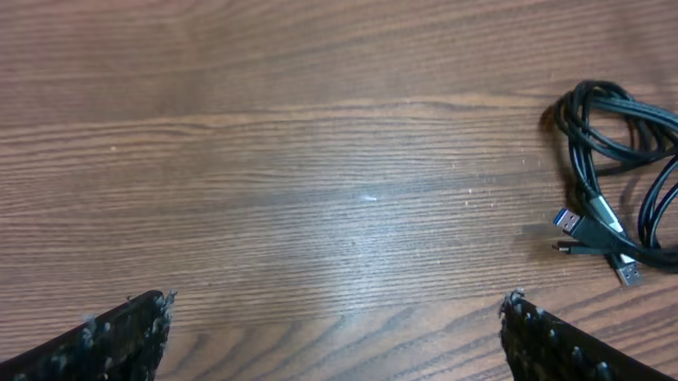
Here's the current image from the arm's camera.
Query: Give me the range from the camera to point <197, 180>. I need it in inches.
Result: Approximately 10.1 in
Query: Find the distance between point <450, 220> and the camera. I need it in inches.
Result: Approximately 10.2 in
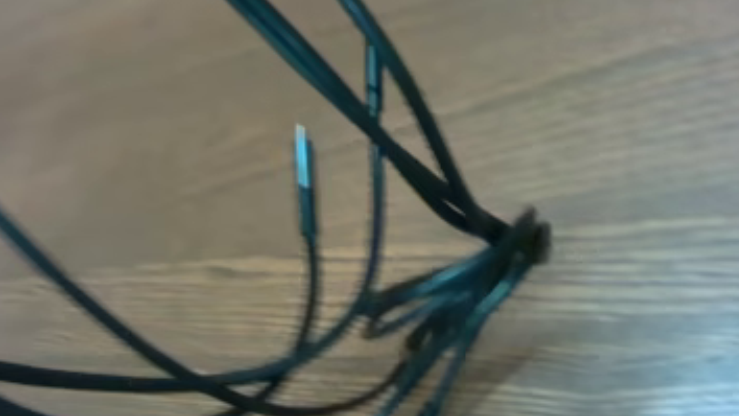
Query: Give me the range from the camera to point <735, 389>. I need it in inches.
Result: Approximately 11.3 in
Query: Find the distance between point <560, 65> and the camera. I need it in inches.
Result: Approximately 16.9 in
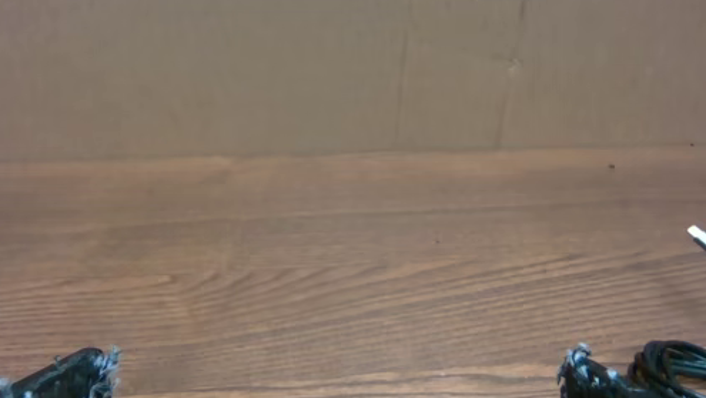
Query: Give me the range from the camera to point <391, 47>. I need it in inches.
Result: Approximately 22.8 in
Query: Find the distance between point <522, 317> and the camera. I need it in inches.
Result: Approximately 14.0 in
